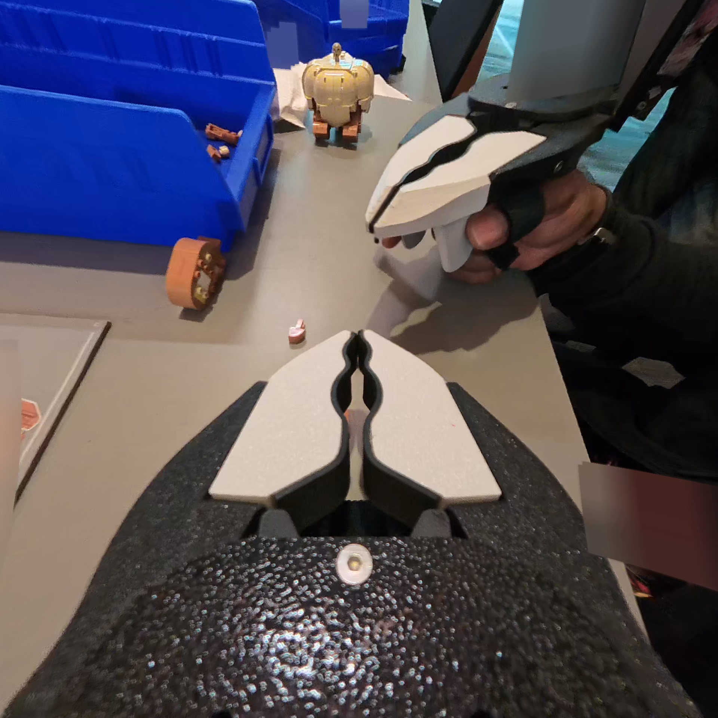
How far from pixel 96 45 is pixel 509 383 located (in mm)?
471

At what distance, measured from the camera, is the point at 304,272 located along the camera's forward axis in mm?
249

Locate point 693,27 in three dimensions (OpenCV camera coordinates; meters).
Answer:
(0.601, -0.595, 0.541)

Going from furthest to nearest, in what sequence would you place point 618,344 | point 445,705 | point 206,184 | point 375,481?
point 618,344
point 206,184
point 375,481
point 445,705

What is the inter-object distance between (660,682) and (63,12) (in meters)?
0.507

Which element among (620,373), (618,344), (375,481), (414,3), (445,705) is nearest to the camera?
(445,705)

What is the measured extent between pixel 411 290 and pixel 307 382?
182 millimetres

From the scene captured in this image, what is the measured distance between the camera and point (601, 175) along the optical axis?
217.2cm

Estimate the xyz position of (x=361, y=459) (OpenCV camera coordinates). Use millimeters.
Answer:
(1, 60, 179)

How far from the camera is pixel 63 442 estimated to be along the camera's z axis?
0.164 m

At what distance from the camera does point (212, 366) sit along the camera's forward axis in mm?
198

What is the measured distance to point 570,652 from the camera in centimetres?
4.0

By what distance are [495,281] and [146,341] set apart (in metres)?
0.284

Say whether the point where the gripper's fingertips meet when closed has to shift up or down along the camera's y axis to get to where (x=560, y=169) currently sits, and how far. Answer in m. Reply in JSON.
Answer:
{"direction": "up", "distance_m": 0.082}

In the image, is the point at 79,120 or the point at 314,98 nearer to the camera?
the point at 79,120

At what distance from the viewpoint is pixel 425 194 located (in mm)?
139

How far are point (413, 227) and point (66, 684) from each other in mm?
163

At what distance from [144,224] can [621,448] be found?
47.6 cm

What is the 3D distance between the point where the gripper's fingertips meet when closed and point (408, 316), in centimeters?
10.6

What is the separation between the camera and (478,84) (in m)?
0.183

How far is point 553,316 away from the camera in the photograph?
1.263 ft

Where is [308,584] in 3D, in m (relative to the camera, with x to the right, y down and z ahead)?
(-0.008, 0.035, 0.047)

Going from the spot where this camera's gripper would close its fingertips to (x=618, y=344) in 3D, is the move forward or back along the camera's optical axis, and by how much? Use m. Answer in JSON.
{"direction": "forward", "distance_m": 0.201}

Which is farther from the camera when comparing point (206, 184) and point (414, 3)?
point (414, 3)

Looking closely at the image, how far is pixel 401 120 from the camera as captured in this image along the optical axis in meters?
0.410

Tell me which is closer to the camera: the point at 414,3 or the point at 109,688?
the point at 109,688

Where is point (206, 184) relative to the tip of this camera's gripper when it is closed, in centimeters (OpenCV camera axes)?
(-9.7, -10.1, 5.0)
